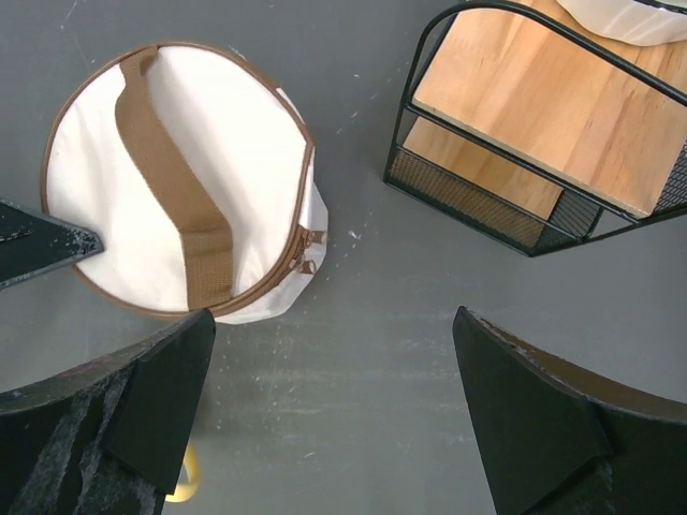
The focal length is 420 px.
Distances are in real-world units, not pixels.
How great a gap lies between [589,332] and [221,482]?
36.8cm

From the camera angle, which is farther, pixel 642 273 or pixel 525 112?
pixel 642 273

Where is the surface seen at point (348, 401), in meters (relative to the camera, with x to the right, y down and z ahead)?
(0.005, 0.130, 0.389)

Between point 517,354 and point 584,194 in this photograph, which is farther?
point 584,194

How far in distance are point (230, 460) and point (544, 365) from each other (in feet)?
1.198

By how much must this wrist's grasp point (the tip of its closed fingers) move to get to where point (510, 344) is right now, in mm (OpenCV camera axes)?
(47, 2, -40)

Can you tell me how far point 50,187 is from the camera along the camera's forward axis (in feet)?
0.821

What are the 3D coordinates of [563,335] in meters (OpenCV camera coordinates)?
(0.205, 0.069, 0.389)

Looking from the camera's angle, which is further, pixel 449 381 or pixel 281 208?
pixel 449 381

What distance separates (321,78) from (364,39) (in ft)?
0.203

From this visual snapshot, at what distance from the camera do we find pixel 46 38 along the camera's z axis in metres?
0.444

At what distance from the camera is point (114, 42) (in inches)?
17.35

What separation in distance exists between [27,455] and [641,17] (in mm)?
304

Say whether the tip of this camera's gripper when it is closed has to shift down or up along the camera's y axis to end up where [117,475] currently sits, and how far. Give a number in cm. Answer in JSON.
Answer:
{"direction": "down", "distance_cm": 2.4}

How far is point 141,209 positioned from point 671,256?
456 millimetres

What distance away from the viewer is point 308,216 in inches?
9.65

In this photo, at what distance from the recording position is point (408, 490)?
0.377 metres

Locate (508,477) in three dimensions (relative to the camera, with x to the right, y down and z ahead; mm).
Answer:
(40, 53, 102)

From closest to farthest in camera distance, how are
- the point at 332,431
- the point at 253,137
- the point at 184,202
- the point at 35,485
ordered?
the point at 35,485
the point at 184,202
the point at 253,137
the point at 332,431

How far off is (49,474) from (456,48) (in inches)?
10.57

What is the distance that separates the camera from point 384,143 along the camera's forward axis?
16.43 inches

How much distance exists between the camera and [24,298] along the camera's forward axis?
0.411m

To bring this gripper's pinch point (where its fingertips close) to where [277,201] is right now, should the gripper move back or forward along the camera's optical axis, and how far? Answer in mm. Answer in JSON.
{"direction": "forward", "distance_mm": 91}

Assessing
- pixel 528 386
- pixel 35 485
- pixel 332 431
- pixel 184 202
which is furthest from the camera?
pixel 332 431

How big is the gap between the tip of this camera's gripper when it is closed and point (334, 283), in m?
0.253

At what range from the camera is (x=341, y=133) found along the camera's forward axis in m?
0.420

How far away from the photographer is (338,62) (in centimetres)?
42.9
